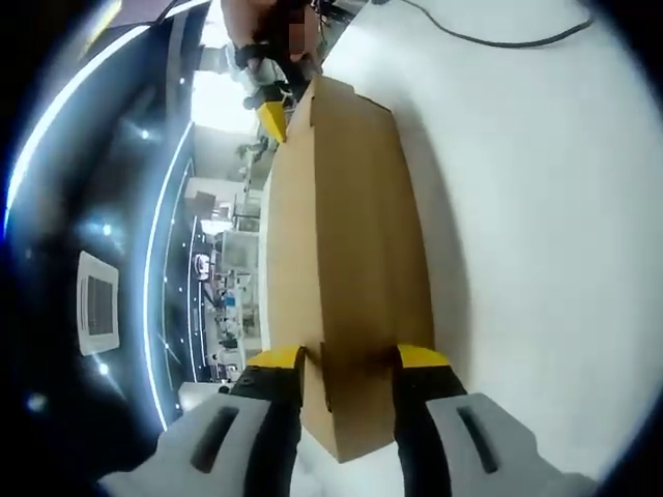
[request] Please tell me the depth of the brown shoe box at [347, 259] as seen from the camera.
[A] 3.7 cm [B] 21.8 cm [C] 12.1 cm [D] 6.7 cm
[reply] [C] 12.1 cm
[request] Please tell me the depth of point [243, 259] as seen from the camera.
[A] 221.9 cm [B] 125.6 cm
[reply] [A] 221.9 cm
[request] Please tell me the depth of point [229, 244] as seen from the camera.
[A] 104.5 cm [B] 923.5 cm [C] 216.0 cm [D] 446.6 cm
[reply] [C] 216.0 cm
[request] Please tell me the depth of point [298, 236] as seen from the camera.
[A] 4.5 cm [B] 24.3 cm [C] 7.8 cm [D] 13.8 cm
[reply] [D] 13.8 cm
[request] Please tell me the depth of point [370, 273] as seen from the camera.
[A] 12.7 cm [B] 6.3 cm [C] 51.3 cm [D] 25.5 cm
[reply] [A] 12.7 cm
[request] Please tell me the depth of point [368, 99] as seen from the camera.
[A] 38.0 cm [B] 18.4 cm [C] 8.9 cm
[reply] [B] 18.4 cm
